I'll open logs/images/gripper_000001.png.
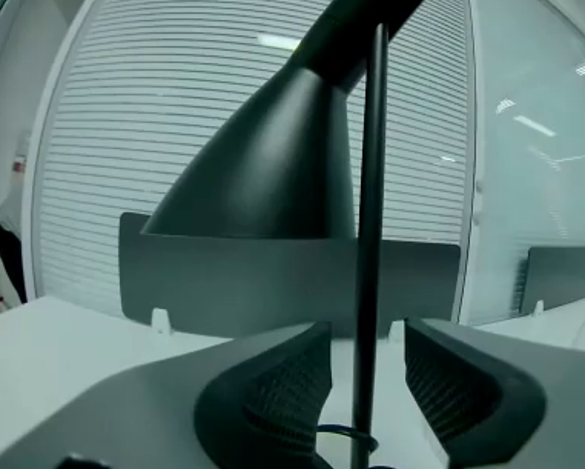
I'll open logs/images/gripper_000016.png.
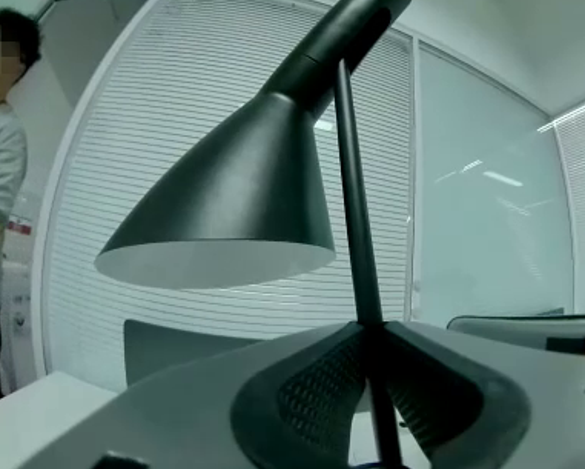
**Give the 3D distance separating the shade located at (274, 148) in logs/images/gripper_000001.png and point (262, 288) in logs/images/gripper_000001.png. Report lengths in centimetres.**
42.0 centimeters

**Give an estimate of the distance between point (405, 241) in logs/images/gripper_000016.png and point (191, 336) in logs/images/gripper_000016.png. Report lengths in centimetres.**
70.7 centimeters

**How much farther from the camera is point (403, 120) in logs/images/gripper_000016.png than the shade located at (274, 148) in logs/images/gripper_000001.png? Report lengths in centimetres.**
66.2 centimeters

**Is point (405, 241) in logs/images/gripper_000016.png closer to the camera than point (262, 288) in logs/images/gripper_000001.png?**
no

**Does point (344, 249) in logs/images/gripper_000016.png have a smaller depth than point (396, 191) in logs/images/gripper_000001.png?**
no

